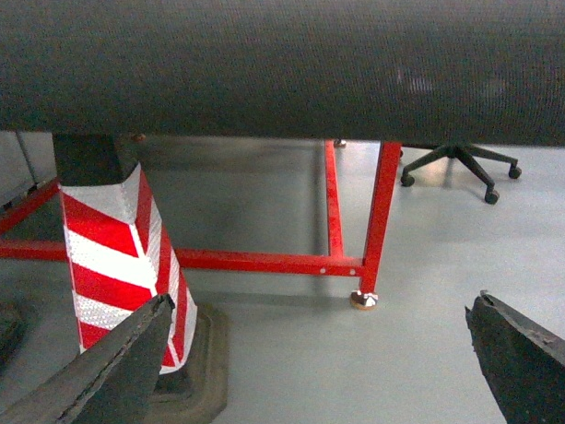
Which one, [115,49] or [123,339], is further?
[115,49]

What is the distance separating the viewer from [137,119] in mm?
210

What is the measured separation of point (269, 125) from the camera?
0.21m

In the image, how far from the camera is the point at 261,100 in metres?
0.19

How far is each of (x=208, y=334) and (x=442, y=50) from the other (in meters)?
0.90

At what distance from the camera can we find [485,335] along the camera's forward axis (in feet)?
0.30

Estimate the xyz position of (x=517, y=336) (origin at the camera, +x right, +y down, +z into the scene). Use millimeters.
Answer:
(51, 27, 78)

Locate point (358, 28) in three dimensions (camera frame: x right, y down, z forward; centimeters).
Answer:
(3.3, -8.2, 16.5)

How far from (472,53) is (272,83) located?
0.09 meters

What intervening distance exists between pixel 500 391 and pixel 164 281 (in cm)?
71.5

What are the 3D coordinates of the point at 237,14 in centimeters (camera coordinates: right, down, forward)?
(-2.1, -8.9, 16.9)

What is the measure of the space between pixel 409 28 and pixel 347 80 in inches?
1.34

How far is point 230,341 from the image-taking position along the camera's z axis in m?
0.96

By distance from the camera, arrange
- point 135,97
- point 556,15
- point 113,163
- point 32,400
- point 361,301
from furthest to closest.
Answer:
1. point 361,301
2. point 113,163
3. point 135,97
4. point 556,15
5. point 32,400

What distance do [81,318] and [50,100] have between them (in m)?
0.60

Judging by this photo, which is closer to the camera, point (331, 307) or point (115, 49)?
point (115, 49)

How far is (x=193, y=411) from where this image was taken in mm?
769

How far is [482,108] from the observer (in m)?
0.18

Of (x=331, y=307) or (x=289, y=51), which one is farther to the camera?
(x=331, y=307)

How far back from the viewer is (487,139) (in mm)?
207

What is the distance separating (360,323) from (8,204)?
1.39 meters

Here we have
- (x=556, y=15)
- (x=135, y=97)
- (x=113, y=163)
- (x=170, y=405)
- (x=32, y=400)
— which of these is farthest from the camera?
(x=170, y=405)

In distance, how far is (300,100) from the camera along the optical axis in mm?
190
